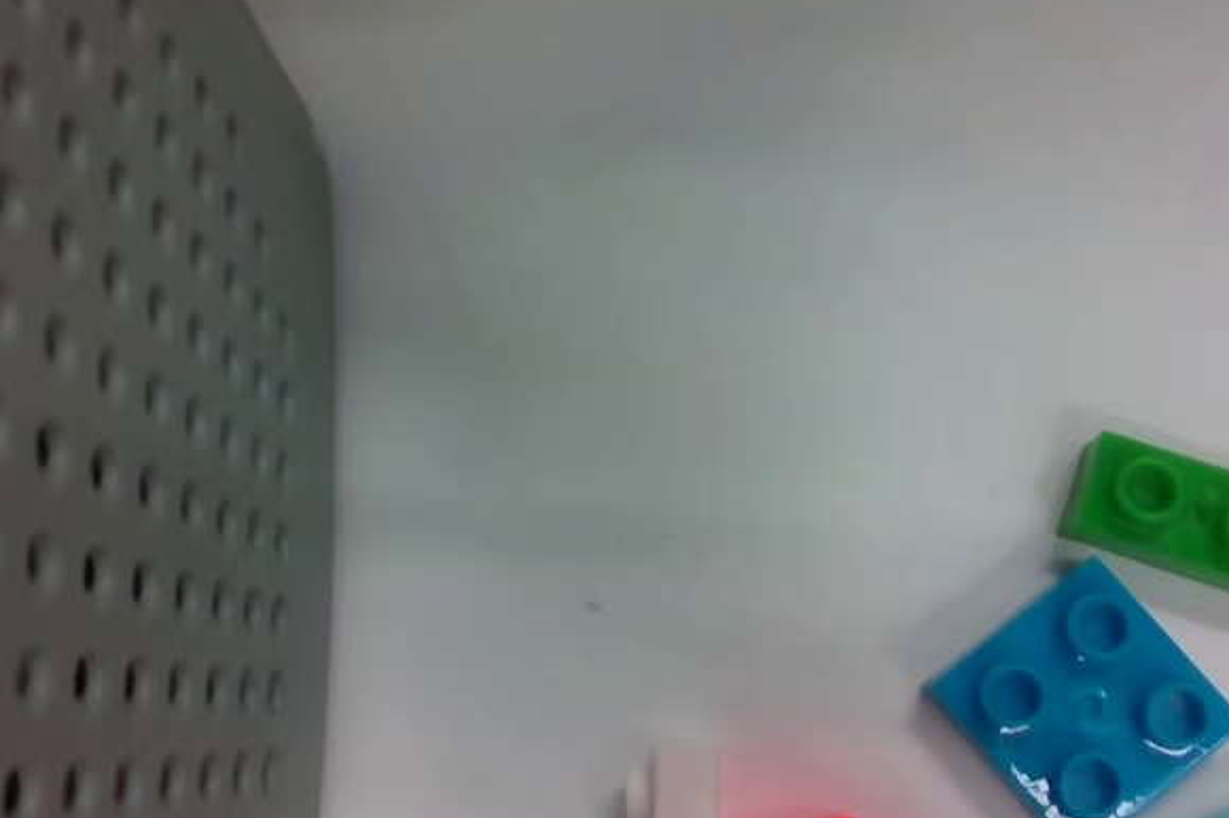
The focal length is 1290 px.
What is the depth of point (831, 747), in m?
0.198
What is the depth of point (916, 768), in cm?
19.6
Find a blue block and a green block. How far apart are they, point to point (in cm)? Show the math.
Blue block: at (1079, 698), depth ≈ 18.5 cm
Green block: at (1149, 505), depth ≈ 19.1 cm
Gap across the image ≈ 3.0 cm
Depth gap = 19.1 - 18.5 = 0.6 cm
Distance = sqrt(gap across the image^2 + depth gap^2) = sqrt(3.0^2 + 0.6^2) = 3.1 cm
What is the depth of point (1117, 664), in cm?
18.6
